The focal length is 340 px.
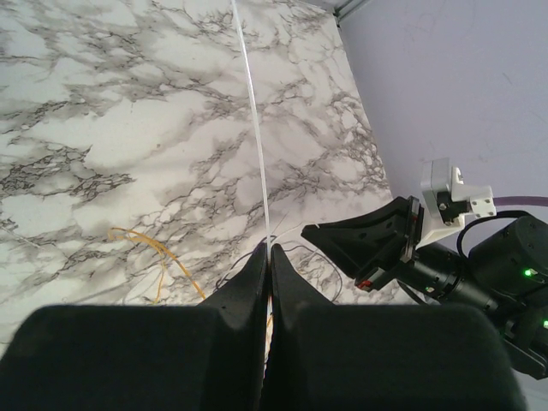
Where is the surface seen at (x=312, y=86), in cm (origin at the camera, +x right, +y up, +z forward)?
(7.5, 23.6, 65.5)

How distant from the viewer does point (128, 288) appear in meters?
0.359

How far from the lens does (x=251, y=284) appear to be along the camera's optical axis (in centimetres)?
9.6

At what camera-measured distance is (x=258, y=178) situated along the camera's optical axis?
51.3 cm

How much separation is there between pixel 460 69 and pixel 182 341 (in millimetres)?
818

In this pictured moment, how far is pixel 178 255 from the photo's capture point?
1.325 feet

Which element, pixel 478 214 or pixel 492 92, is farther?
pixel 492 92

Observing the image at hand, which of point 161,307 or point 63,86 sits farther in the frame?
point 63,86

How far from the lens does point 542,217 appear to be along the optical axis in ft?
2.097

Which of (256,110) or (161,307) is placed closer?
(161,307)

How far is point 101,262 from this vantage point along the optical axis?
1.140ft

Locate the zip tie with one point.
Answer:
[257, 131]

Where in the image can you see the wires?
(163, 253)

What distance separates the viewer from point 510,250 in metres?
0.294

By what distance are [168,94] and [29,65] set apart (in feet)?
0.493

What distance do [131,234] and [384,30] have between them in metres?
0.728

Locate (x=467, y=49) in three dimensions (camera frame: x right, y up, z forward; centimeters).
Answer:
(39.1, 31.7, 66.8)

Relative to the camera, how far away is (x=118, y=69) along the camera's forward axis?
405 mm

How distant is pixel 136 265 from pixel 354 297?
389 millimetres
